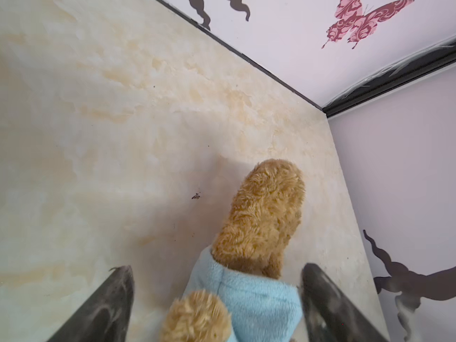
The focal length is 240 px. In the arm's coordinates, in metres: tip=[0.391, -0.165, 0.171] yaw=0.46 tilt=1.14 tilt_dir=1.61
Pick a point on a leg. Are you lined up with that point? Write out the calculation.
Leg: pixel (261, 214)
Going straight down, the gripper lands at: (84, 285)
Offset right in the picture ~ 0.118 m
Offset up in the picture ~ 0.055 m
Picture right, in the arm's axes = (cos(yaw), sin(yaw)) = (cos(0.46), sin(0.46)) = (0.896, 0.444)
Picture up, in the arm's axes = (-sin(yaw), cos(yaw)) = (-0.444, 0.896)
Move = offset right * picture right + offset up * picture up = 0.118 * (0.896, 0.444) + 0.055 * (-0.444, 0.896) = (0.081, 0.102) m
Goal = tip + move = (0.391, -0.165) + (0.081, 0.102) = (0.472, -0.063) m
Length of the move = sqrt(0.081**2 + 0.102**2) = 0.130 m
Lined up (within 0.02 m)? 0.130 >= 0.02, so no
